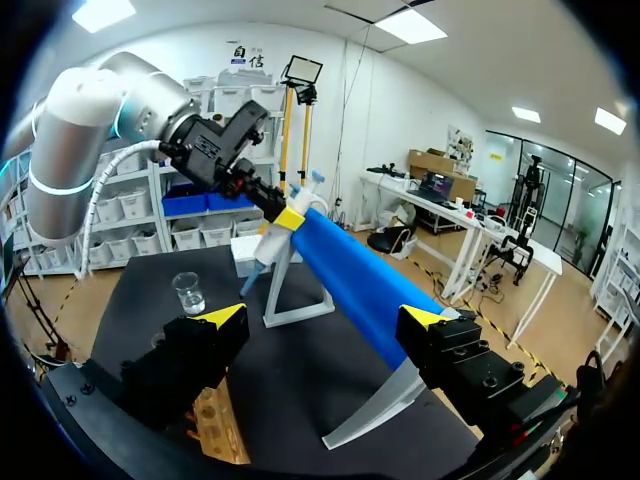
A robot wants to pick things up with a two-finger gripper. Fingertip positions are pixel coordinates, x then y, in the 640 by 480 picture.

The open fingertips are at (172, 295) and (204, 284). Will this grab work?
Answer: Yes

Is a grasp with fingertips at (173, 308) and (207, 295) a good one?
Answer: No

